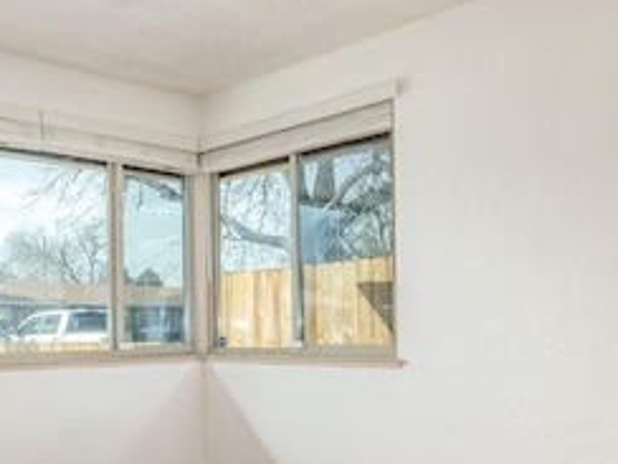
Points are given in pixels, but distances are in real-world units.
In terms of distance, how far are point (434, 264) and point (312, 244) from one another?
0.83m

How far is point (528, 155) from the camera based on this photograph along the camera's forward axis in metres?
3.63

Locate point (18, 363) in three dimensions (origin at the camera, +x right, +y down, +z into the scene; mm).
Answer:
(-1509, 684, 3829)

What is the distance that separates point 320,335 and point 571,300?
1379 millimetres

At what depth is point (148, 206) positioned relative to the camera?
4.78 m

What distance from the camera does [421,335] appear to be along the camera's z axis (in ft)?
12.7

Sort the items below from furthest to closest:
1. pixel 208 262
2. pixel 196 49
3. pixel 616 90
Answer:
pixel 208 262 > pixel 196 49 > pixel 616 90

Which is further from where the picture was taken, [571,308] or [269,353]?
[269,353]

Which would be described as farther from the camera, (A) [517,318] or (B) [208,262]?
(B) [208,262]

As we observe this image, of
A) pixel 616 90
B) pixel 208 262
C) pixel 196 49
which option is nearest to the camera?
pixel 616 90

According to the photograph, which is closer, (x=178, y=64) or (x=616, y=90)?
(x=616, y=90)

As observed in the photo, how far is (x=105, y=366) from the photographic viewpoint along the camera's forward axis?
4.26 m

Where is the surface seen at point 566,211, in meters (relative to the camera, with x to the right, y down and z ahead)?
(1.01, -0.06, 3.50)

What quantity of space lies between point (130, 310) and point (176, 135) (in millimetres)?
1129

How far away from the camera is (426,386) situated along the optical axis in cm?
382

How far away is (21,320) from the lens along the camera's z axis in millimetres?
3986

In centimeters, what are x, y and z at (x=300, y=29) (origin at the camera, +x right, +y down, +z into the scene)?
(-7, -98, 401)

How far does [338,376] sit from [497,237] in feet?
3.56

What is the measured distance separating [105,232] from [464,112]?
6.72 ft

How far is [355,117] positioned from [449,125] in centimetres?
53

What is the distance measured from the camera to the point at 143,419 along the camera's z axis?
4.40m

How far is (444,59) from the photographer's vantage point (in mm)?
3926

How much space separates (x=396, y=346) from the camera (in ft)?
13.0
